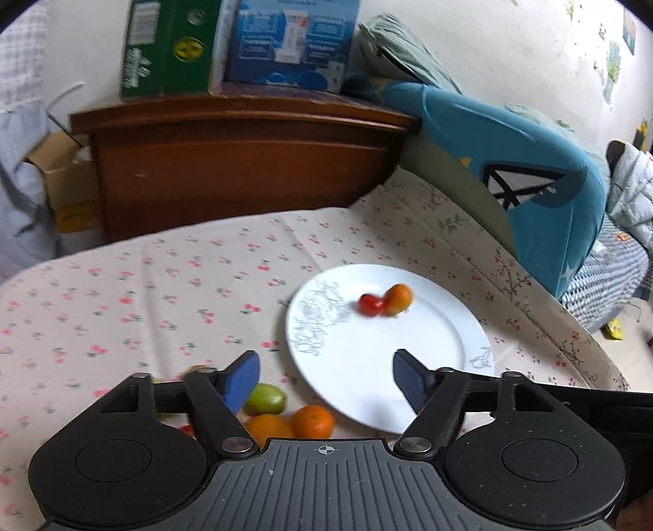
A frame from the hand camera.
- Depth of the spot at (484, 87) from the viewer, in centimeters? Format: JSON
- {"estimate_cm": 79.1}
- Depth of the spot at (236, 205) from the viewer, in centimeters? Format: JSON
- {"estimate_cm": 41.1}
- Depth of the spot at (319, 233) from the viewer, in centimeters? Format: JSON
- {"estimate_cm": 40.5}
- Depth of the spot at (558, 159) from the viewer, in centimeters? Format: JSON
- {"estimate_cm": 23.3}
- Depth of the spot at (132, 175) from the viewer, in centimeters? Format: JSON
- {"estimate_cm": 31.6}
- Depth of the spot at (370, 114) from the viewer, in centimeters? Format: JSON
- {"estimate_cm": 37.6}
